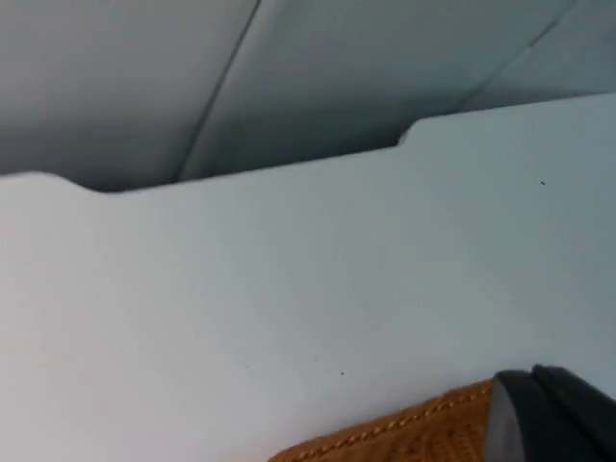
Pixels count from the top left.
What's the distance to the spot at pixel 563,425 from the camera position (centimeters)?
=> 9.5
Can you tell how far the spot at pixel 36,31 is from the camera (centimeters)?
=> 37.0
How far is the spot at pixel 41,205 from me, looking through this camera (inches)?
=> 18.9
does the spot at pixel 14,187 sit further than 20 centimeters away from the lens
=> yes
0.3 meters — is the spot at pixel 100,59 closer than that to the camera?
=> no
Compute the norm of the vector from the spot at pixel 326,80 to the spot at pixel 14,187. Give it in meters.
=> 0.289
